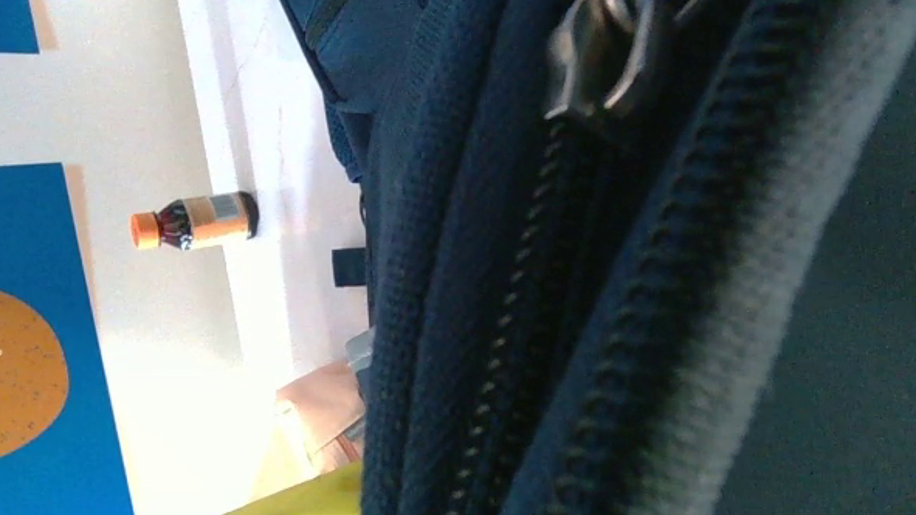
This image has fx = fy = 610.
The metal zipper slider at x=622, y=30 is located 2.7in from the end effector's fingertips.
